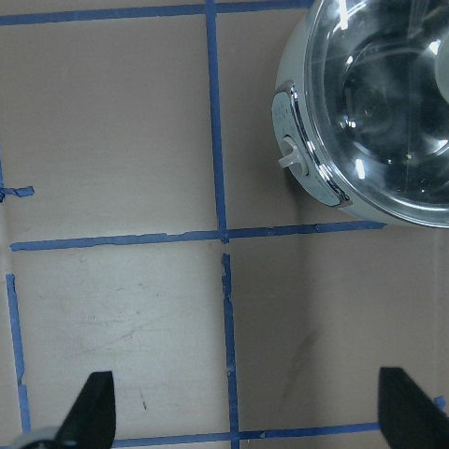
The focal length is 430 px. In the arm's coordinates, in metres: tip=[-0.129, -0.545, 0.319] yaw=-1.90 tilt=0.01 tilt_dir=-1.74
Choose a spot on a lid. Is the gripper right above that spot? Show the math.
Lid: pixel (405, 75)
Where the gripper would land: (217, 247)
Gap right in the image ≈ 0.177 m
Gap up in the image ≈ 0.169 m
Image right, in the arm's axes = (cos(yaw), sin(yaw)) = (cos(-1.90), sin(-1.90)) = (-0.323, -0.946)
Image up, in the arm's axes = (-sin(yaw), cos(yaw)) = (0.946, -0.323)
Move = gap right * image right + gap up * image up = 0.177 * (-0.323, -0.946) + 0.169 * (0.946, -0.323) = (0.103, -0.222) m
Target = tip + move = (-0.129, -0.545) + (0.103, -0.222) = (-0.026, -0.767) m
Length of the move = sqrt(0.103^2 + (-0.222)^2) = 0.245 m
Lined up (within 0.02 m)? 0.245 >= 0.02, so no
